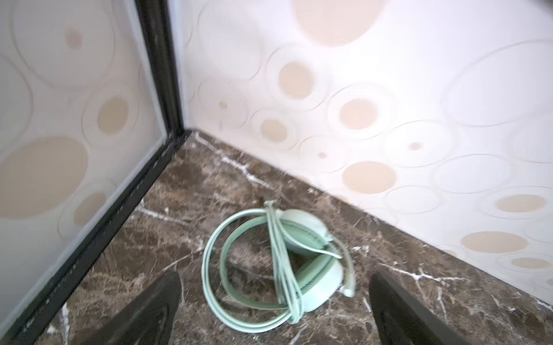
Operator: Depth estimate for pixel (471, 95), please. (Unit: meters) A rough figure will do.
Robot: Looks like 0.24 meters.
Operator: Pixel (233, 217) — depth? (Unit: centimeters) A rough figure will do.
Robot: 34 centimeters, roughly.
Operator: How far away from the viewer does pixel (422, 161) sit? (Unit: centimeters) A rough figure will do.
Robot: It's about 34 centimeters away.
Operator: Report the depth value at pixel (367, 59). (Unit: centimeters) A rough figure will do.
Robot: Estimated at 25 centimeters.
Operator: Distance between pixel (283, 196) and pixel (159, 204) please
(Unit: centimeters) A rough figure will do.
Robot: That's roughly 25 centimeters.
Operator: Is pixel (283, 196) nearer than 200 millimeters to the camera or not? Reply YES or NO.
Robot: NO.
